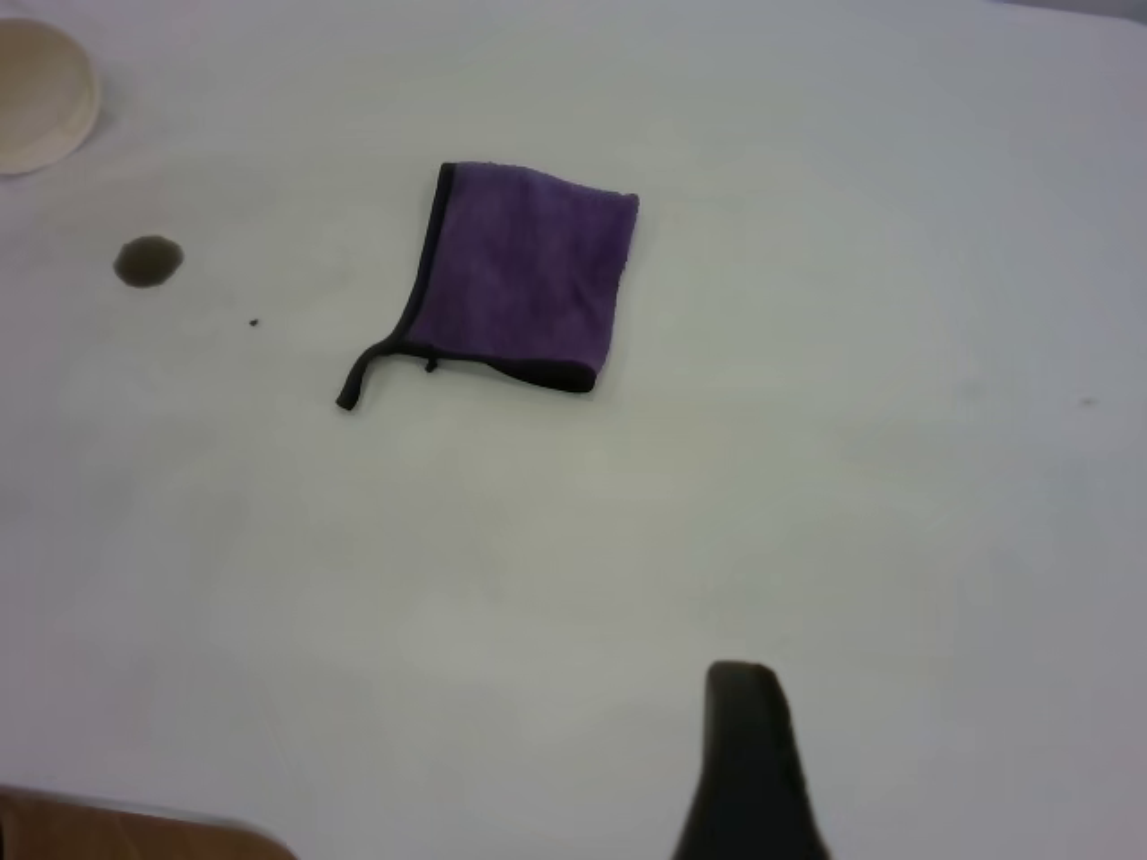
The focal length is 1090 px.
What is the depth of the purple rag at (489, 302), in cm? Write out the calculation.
True span ~ 10.6 cm
Edges: (416, 284), (611, 332)
Span in the image = sqrt((611 - 416)**2 + (332 - 284)**2) = 201 px
Distance from the camera = focal length * true span / span in the image = 1090 * 10.6 / 201 = 57.5 cm
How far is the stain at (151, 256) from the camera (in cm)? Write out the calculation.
True span ~ 3.2 cm
Edges: (125, 283), (167, 241)
Span in the image = sqrt((167 - 125)**2 + (283 - 241)**2) = 59 px
Distance from the camera = focal length * true span / span in the image = 1090 * 3.2 / 59 = 59.1 cm
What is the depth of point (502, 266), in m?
0.57
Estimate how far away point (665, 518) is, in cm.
51.7
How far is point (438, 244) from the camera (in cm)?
57.9
